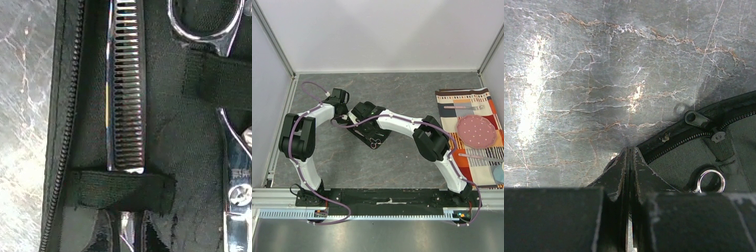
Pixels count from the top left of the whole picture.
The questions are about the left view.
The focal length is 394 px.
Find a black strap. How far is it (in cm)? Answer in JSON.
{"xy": [119, 191], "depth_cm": 14.4}
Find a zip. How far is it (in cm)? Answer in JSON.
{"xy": [56, 126], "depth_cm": 14.0}
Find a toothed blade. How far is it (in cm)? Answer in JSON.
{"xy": [126, 76], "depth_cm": 12.8}
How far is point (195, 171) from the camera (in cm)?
14.7
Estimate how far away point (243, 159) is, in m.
0.141
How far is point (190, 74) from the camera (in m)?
0.130
